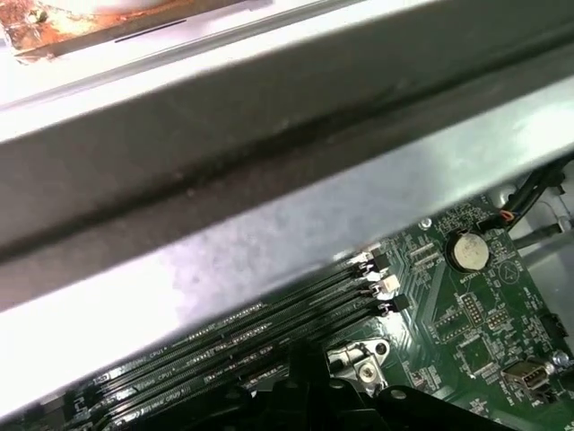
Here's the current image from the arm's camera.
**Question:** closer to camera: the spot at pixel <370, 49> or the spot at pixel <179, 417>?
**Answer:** the spot at pixel <370, 49>

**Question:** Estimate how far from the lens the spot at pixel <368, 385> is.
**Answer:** 0.170 m

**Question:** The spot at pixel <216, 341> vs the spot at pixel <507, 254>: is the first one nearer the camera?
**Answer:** yes

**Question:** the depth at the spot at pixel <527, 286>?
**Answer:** 0.198 m

